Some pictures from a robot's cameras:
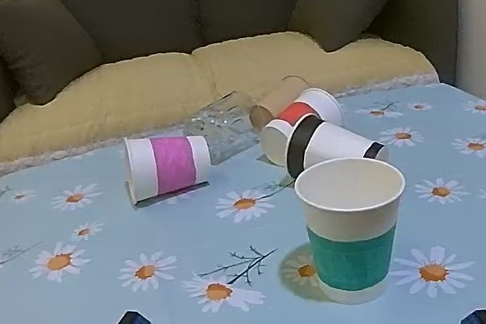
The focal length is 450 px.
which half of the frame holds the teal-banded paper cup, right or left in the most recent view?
right
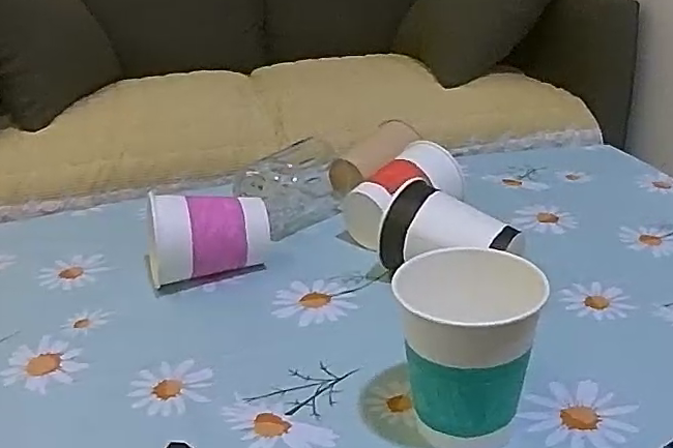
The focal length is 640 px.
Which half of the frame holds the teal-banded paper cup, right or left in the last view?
right
